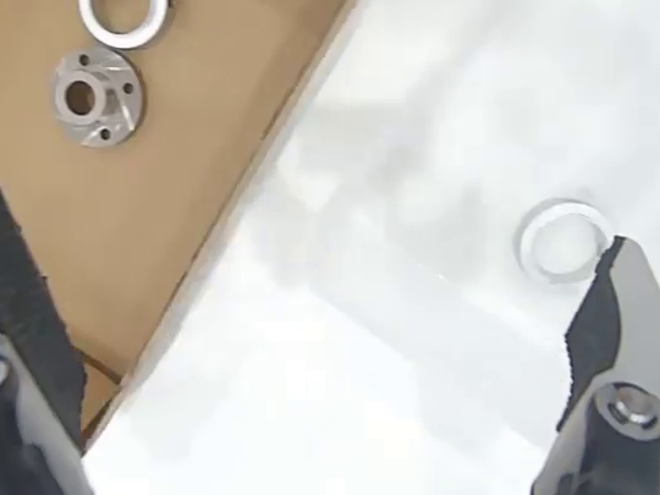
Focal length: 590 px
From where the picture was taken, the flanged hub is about 310mm away.
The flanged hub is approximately 48mm in width.
